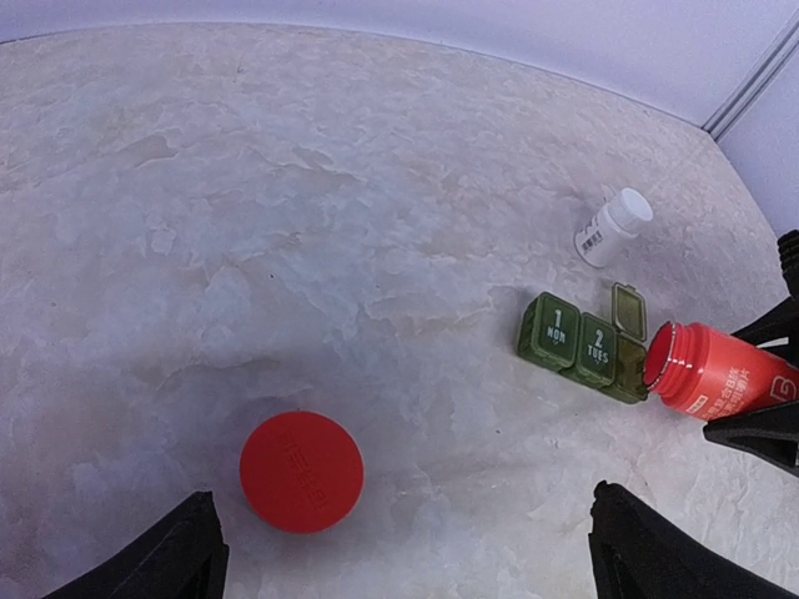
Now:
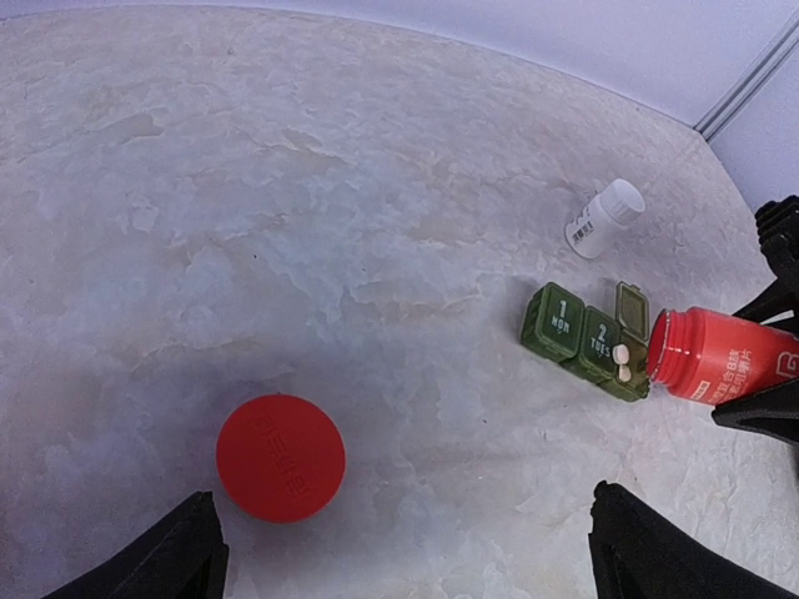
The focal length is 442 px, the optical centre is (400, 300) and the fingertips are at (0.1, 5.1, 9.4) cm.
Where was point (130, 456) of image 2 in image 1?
[156, 472]
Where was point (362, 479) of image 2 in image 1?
[380, 491]
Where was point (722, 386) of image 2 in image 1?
[718, 402]
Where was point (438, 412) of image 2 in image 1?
[452, 424]
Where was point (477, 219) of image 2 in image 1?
[488, 231]
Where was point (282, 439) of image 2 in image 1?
[303, 455]
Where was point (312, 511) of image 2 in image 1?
[332, 522]
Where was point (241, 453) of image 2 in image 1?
[264, 469]
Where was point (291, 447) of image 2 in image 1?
[312, 462]
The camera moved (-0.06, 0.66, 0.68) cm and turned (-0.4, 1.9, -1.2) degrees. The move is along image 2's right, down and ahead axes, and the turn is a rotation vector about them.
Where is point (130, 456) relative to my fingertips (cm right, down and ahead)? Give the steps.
Match in image 1: (156, 472)
Lens distortion: too large to triangulate
Depth by eye ~ 15.2 cm
Right of the camera ~ -11.3 cm
Down from the camera ~ 6.5 cm
Offset = (right, down, depth) - fingertips = (-11.3, 6.5, 15.2) - (0.1, 5.1, 9.4) = (-11.4, 1.4, 5.8) cm
If I closed now, would that point be between the fingertips? no
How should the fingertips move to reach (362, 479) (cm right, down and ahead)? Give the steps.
Match in image 1: (380, 491)
Lens distortion: small
Corrected for the turn = (380, 491) rotated by (0.4, -1.9, 1.2) degrees = (361, 487)
Shift in y = 487 - 479 = 8 px, too small to triangulate
Depth by eye ~ 18.1 cm
Right of the camera ~ -1.7 cm
Down from the camera ~ 7.8 cm
Offset = (right, down, depth) - fingertips = (-1.7, 7.8, 18.1) - (0.1, 5.1, 9.4) = (-1.8, 2.7, 8.7) cm
If I closed now, would that point be between the fingertips? no
